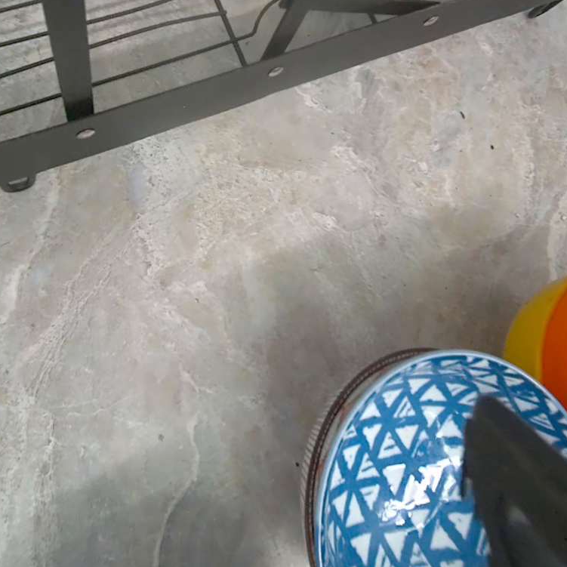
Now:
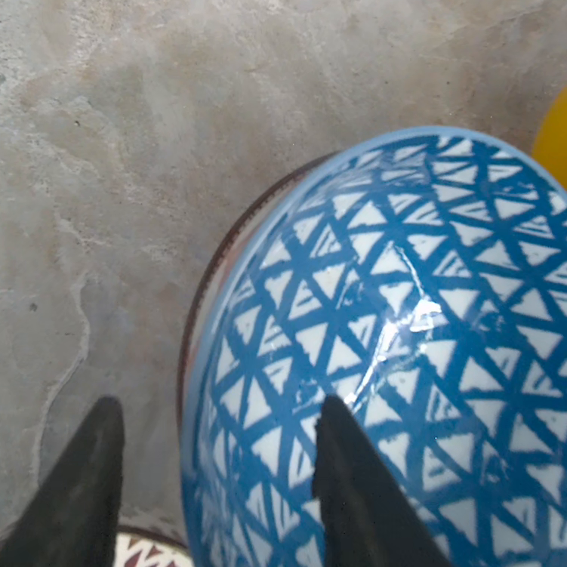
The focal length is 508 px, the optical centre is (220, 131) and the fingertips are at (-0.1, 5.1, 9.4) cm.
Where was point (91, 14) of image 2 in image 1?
[210, 223]
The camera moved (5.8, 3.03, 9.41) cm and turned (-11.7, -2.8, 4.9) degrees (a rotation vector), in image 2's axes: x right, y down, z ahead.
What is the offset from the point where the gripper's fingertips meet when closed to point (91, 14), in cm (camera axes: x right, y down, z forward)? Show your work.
Same point in image 1: (210, 223)
Lens distortion: small
Without the rotation = (210, 223) rotated by (11.7, 2.8, -4.9) degrees = (238, 118)
Shift in x = 238 - 91 = 147 px
Pixels from centre = 238 - 220 = 18 px
Depth = (focal length · move right - pixels from centre · move ahead) / shift = (508 · 5.8 - 18 · 9.41) / 147 = (2946.4 - 169.38) / 147 = 2777.02 / 147 = 18.9 cm
Right of the camera ≈ -4.8 cm
Down from the camera ≈ -4.1 cm
From the fingertips = (right, down, depth) - fingertips = (-4.8, -4.1, 18.9) - (-0.1, 5.1, 9.4) = (-4.7, -9.2, 9.5) cm
Would closing now pinch that exact spot? no
